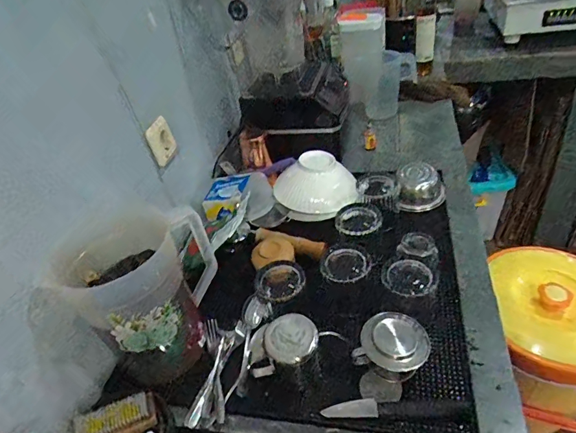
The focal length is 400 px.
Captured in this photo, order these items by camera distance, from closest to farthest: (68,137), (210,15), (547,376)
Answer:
(68,137)
(547,376)
(210,15)

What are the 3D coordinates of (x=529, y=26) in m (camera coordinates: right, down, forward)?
(0.860, -0.673, 1.431)

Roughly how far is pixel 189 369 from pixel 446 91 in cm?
108.0

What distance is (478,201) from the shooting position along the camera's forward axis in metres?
1.93

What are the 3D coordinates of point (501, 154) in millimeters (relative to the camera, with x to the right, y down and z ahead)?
(1010, -292, 1900)

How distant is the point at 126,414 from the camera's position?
0.55 meters

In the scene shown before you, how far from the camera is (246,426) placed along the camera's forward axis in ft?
1.83

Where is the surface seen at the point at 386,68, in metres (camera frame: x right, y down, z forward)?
(0.288, -0.434, 1.181)

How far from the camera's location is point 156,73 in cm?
89.7

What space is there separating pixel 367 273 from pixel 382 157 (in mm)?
495

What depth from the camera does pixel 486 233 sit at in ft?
6.69

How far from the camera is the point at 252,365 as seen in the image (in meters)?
0.61

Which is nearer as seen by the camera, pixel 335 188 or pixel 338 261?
pixel 338 261

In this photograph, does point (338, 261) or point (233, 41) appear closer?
point (338, 261)

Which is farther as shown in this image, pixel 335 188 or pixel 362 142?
pixel 362 142

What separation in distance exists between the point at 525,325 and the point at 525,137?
1.28 m

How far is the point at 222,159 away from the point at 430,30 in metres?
0.79

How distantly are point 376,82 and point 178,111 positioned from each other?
61.1 cm

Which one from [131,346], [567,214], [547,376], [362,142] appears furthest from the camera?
[567,214]

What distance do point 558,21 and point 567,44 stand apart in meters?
0.09

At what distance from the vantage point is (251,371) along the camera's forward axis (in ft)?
1.99

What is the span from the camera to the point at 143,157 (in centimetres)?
74.9

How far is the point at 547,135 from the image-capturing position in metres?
1.77
